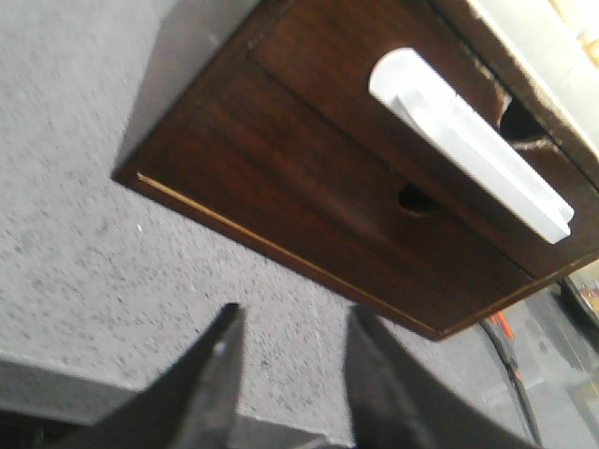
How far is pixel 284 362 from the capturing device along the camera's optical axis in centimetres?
30.8

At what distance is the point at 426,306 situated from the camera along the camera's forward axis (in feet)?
1.424

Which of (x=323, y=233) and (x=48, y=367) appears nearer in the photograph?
(x=48, y=367)

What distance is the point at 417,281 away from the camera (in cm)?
40.9

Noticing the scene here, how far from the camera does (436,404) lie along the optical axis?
7.2 centimetres

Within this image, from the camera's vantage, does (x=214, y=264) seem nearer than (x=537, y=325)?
Yes

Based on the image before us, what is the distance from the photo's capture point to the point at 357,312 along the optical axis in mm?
111

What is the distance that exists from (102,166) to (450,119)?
0.219m

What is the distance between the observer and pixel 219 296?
30.2 cm

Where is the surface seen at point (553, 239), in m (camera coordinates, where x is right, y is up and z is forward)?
(0.186, -0.025, 0.342)

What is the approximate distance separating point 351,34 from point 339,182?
0.104m

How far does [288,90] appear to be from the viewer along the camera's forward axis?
0.262 metres

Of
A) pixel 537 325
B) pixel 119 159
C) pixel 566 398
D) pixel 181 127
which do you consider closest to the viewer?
pixel 181 127

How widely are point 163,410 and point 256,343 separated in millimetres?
241

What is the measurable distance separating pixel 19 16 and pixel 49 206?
0.569ft

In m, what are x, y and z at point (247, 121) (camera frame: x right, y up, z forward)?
(-0.031, 0.050, 0.274)

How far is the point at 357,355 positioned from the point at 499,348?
569 millimetres

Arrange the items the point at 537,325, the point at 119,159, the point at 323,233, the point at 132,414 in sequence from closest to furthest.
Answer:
1. the point at 132,414
2. the point at 119,159
3. the point at 323,233
4. the point at 537,325

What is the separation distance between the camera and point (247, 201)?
1.054 ft

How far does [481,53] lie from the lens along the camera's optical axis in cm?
26.5

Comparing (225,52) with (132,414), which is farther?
(225,52)

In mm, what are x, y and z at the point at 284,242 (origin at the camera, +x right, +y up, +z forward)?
(-12, -28, 356)

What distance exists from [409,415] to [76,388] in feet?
0.642
